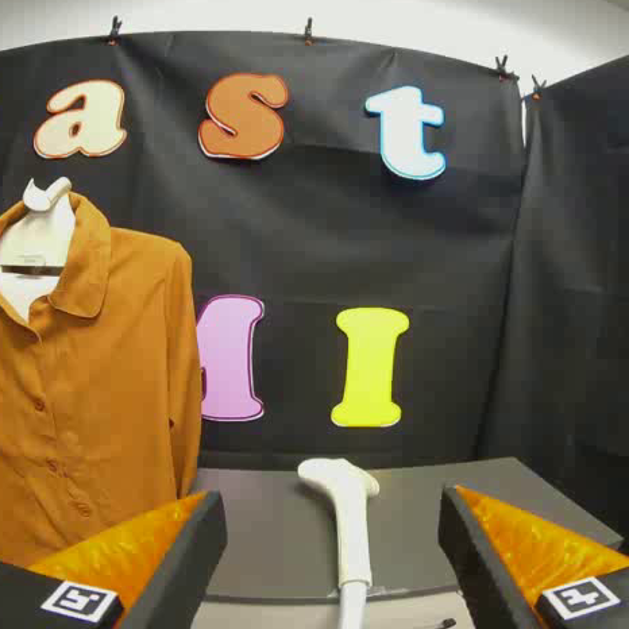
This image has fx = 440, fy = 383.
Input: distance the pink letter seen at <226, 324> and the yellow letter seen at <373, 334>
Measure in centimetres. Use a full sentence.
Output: The Euclidean distance from the pink letter seen at <226, 324> to the yellow letter seen at <373, 334> measures 32.6 cm.
